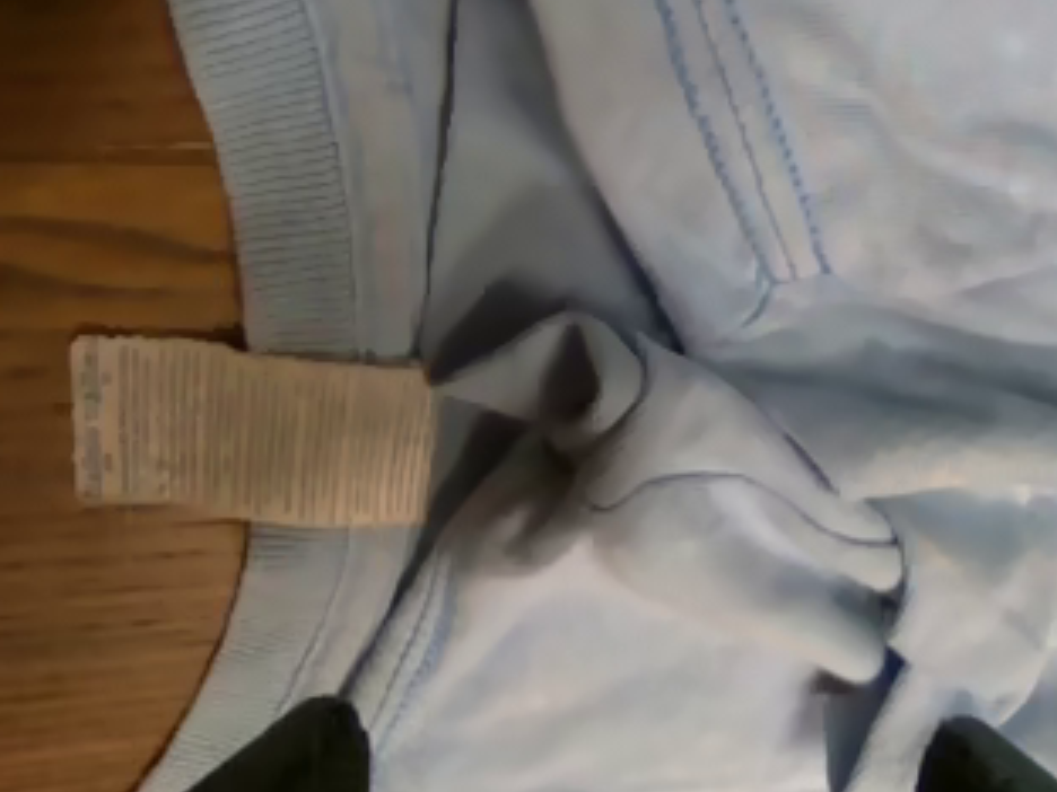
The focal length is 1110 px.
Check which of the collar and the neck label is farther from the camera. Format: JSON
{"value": "neck label"}
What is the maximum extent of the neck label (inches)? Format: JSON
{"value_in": 1.9}
